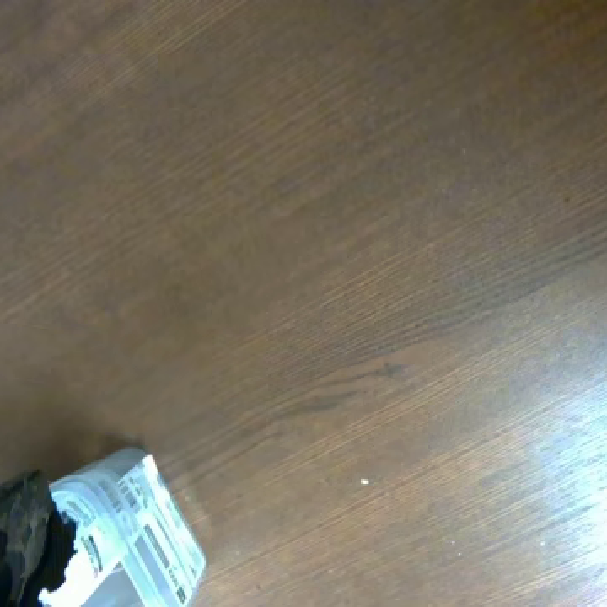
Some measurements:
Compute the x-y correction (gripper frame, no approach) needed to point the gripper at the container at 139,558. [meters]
left by 0.105, then down by 0.201
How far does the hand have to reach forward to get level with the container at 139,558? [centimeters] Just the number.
15.7
